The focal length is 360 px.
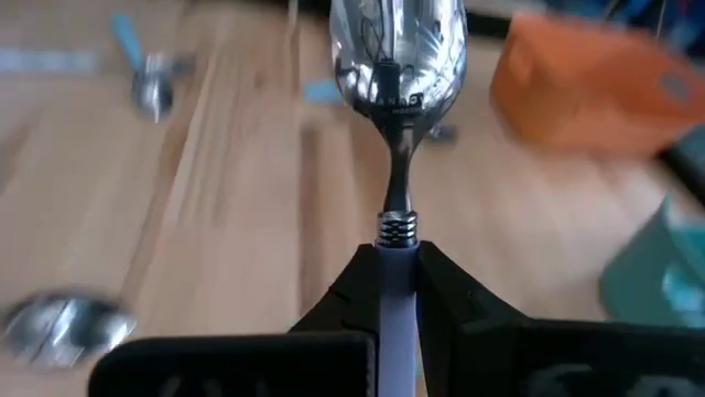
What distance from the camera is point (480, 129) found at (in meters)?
0.372

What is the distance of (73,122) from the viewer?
26.5cm

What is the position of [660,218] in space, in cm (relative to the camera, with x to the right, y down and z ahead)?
(19.0, 1.2, 22.3)

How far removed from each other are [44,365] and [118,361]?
0.196m

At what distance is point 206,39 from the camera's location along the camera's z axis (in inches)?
14.59

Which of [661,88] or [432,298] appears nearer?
[432,298]

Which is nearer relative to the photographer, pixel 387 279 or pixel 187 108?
pixel 387 279

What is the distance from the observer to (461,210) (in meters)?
0.293

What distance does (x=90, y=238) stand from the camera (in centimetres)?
21.3

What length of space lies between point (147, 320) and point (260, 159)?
13.7 centimetres

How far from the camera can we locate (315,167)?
289mm

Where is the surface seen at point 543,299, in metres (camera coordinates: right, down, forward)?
(0.133, 0.072, 0.255)

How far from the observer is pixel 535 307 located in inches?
9.82

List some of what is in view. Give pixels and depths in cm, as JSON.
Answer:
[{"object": "purple spoon", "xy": [398, 66], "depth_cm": 9.2}]

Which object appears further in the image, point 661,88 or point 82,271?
point 661,88

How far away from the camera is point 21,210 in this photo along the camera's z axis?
215 millimetres

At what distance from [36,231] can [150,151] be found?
0.085 m

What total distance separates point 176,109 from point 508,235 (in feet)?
0.957
